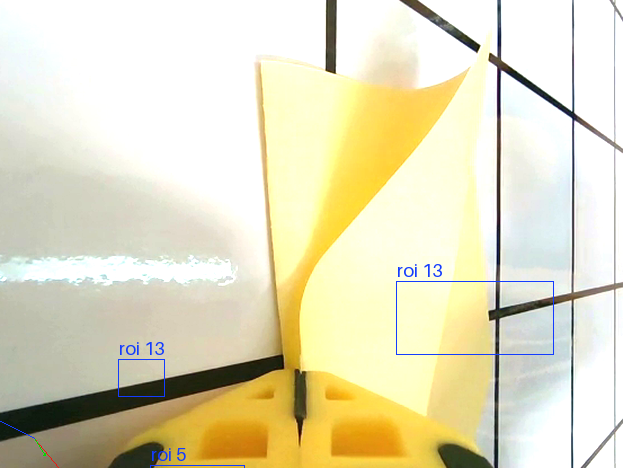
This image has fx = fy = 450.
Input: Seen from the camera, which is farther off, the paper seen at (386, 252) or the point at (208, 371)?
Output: paper seen at (386, 252)
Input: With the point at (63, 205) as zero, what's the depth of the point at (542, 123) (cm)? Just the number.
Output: 15.0
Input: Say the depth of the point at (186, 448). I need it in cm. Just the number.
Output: 6.2
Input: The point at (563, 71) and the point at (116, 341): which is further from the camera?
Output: point at (563, 71)
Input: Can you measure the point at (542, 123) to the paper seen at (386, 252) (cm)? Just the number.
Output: 14.6
